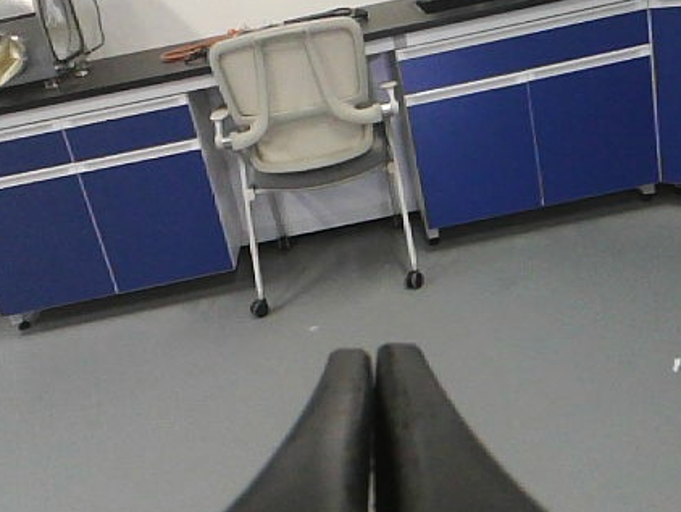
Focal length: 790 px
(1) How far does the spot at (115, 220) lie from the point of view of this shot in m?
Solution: 2.52
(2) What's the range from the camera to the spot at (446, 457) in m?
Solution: 0.09
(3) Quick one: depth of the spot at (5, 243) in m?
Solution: 2.53
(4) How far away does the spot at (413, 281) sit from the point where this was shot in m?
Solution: 2.39
